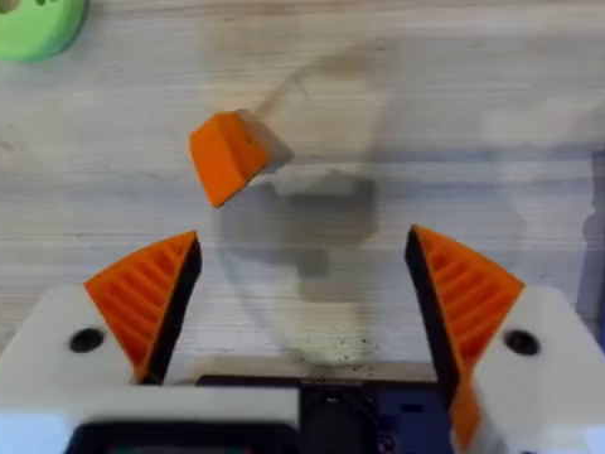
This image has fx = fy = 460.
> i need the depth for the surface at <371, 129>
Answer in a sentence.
The surface at <371, 129> sits about 29 cm away.
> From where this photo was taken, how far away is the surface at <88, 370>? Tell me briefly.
Close to 11 cm.
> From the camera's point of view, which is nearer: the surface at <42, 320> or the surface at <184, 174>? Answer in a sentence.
The surface at <42, 320> is closer to the camera.
